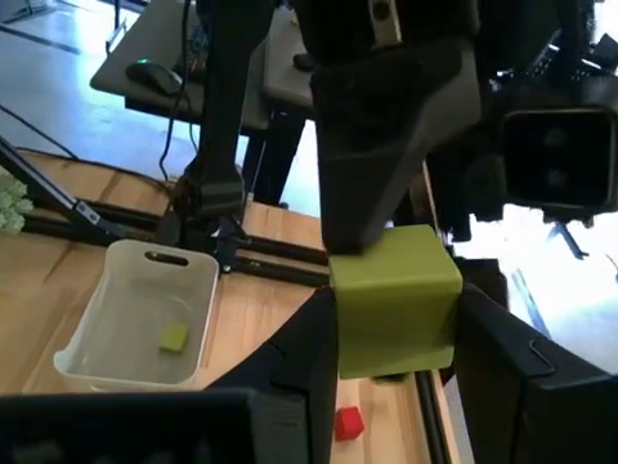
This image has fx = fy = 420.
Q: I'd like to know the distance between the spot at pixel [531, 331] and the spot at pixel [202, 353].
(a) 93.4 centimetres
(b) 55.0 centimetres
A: (b) 55.0 centimetres
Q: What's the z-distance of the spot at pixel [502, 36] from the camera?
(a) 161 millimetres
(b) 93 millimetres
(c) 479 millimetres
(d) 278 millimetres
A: (a) 161 millimetres
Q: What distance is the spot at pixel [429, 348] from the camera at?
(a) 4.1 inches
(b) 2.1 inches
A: (a) 4.1 inches
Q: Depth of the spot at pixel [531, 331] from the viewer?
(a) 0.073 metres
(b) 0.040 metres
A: (a) 0.073 metres
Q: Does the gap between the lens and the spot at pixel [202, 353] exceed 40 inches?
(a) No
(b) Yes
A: (a) No
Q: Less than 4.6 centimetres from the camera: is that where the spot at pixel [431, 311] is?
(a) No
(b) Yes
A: (a) No
